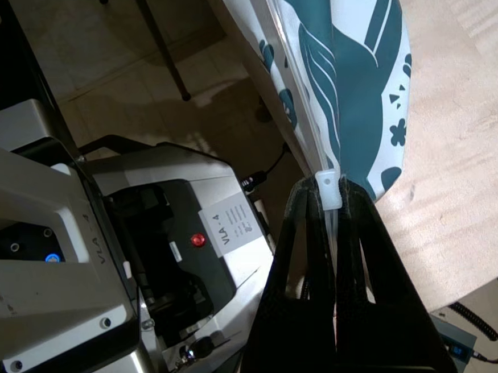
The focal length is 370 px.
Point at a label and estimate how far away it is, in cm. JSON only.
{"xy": [228, 218], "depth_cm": 73.6}
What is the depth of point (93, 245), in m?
0.391
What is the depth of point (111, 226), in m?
0.460
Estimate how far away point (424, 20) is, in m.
0.248
